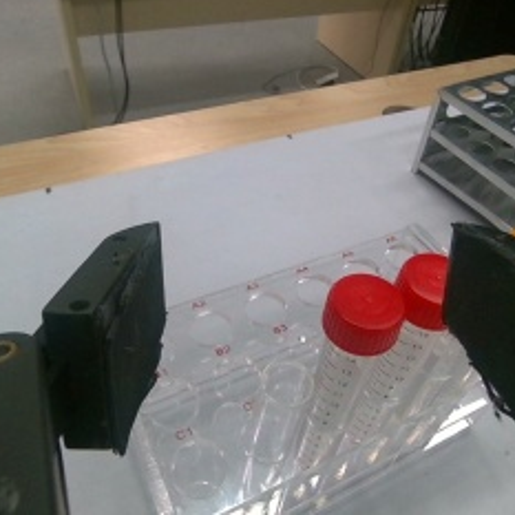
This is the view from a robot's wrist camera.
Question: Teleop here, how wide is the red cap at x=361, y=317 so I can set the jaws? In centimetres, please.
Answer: 2 centimetres.

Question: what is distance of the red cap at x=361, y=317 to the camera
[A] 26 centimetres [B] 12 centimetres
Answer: B

